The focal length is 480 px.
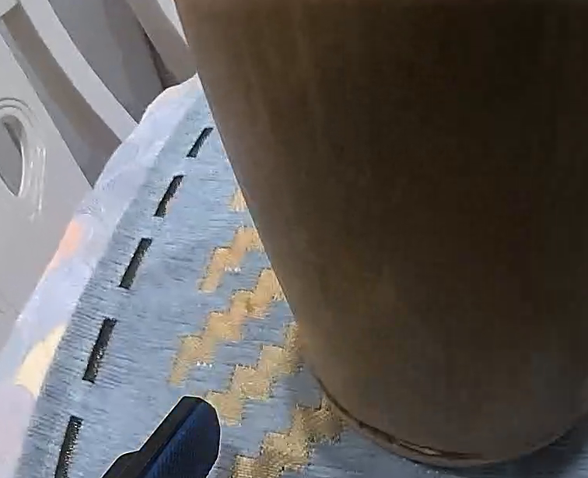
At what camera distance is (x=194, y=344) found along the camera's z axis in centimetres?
16.1

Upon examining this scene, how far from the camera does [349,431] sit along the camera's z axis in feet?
0.419

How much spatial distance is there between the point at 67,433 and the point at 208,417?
0.247ft

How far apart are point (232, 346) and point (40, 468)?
8.7 cm

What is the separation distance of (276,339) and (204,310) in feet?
0.103

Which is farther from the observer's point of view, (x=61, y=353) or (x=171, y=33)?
(x=171, y=33)

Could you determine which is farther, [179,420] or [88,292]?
[88,292]

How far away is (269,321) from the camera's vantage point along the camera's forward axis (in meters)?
0.160

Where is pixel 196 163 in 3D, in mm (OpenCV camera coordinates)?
(-50, -38, 236)

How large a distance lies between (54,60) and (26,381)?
0.258 meters

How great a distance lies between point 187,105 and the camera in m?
0.283

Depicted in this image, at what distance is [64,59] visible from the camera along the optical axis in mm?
329

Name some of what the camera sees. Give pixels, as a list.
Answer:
- upright wooden holder [467, 178]

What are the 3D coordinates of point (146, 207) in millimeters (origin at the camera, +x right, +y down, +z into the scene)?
(-71, -15, 221)

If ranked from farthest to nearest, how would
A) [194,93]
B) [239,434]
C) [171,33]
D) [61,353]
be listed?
[171,33], [194,93], [61,353], [239,434]

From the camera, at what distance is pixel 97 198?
0.238 m

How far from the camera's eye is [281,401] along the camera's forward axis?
0.139 m

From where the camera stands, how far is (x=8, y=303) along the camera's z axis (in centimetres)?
27.4
